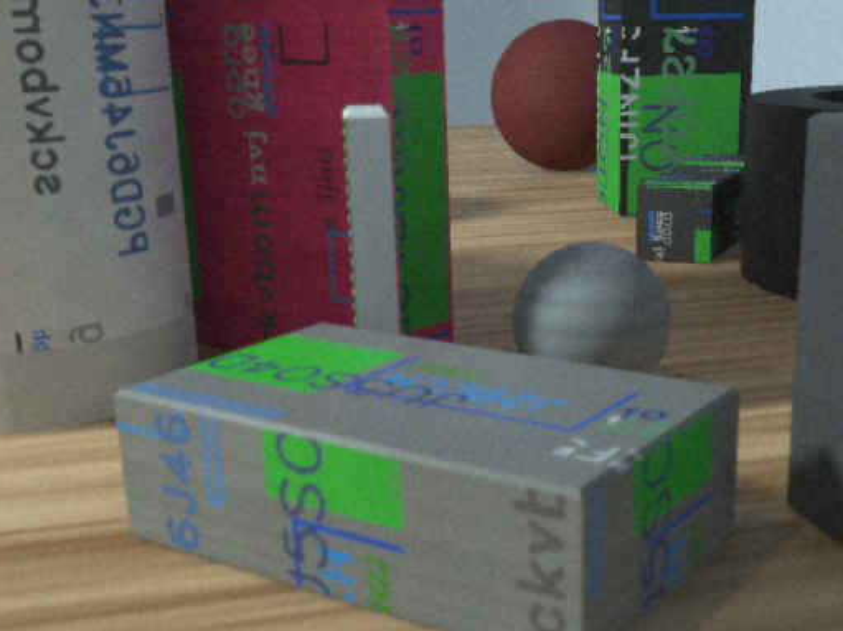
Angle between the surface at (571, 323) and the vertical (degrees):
13 deg
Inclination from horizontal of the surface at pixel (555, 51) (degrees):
52 deg
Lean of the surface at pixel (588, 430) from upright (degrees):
90 deg
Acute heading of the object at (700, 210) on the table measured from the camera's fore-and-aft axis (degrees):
28 deg
